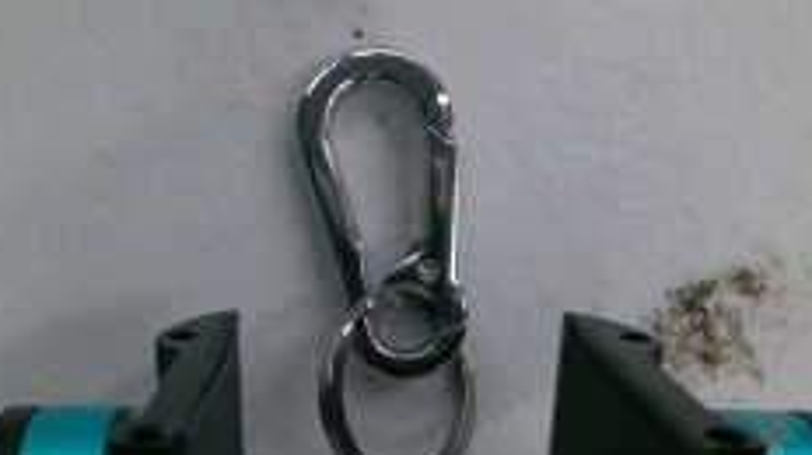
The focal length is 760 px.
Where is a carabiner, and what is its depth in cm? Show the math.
Position in the image: (421, 285)
Edges: (363, 50), (413, 375)
Size in the image = √((413 - 363)² + (375 - 50)²) = 329 px
True size ≈ 4.9 cm
Distance from the camera = focal length · true size / size in the image = 760 · 4.9 / 329 = 11.3 cm
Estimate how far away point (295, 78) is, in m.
0.114
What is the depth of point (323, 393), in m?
0.113
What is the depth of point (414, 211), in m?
0.118
